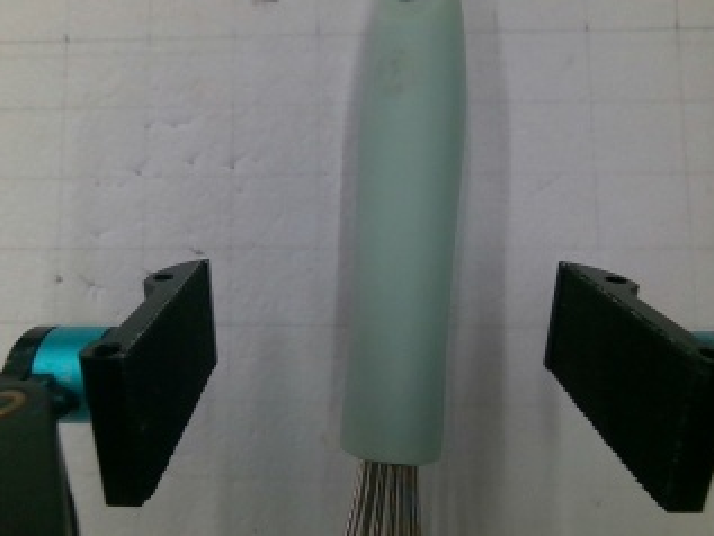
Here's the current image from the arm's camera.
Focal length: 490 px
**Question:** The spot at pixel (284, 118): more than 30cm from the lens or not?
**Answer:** no

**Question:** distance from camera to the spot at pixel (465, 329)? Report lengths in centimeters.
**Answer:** 12.7

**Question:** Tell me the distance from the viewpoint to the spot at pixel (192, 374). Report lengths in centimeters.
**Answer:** 8.8

